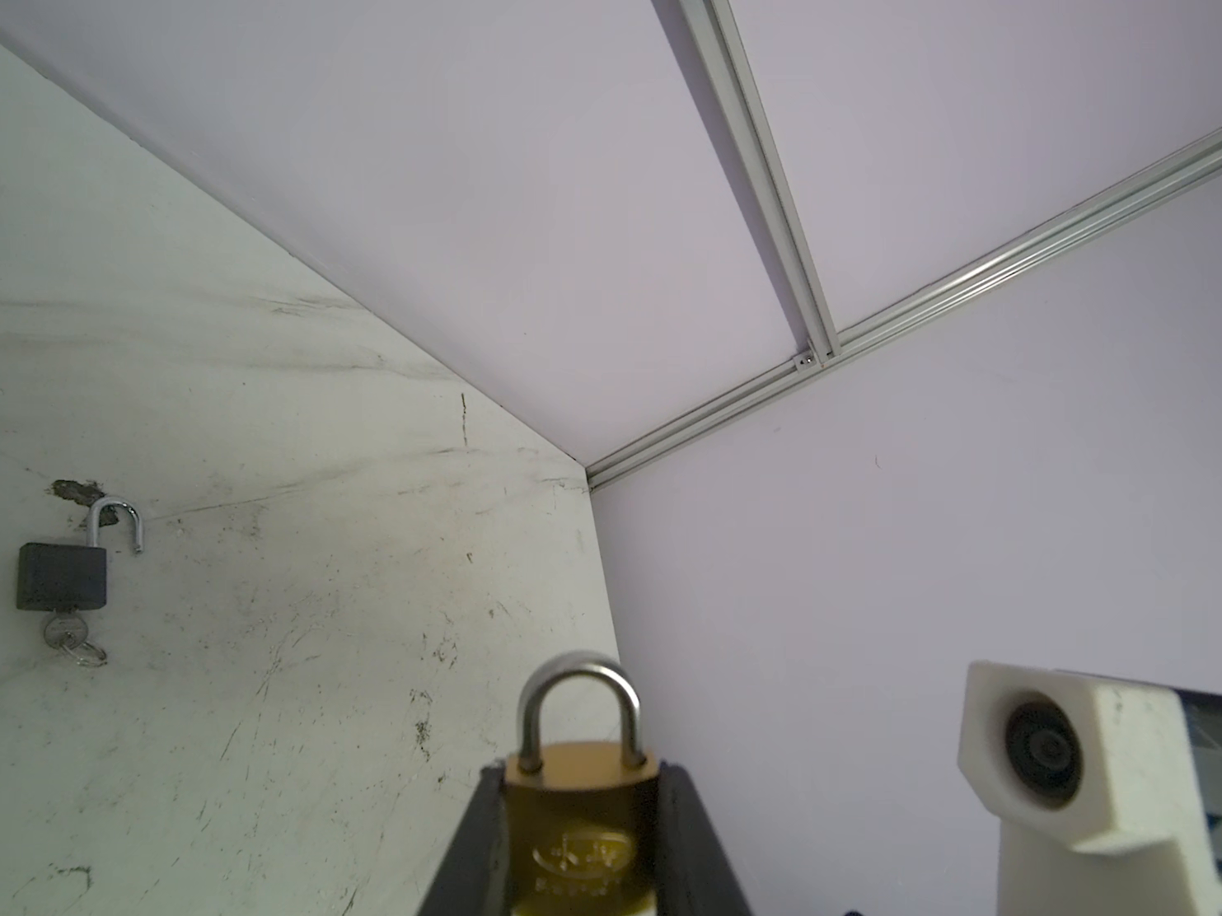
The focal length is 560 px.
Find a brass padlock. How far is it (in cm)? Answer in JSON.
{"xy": [577, 787], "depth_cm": 8.4}
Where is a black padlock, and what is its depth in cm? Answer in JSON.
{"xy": [60, 571], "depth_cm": 26.8}
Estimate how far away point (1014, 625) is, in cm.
59.5
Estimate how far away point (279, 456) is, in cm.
41.0
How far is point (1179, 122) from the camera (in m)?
0.576
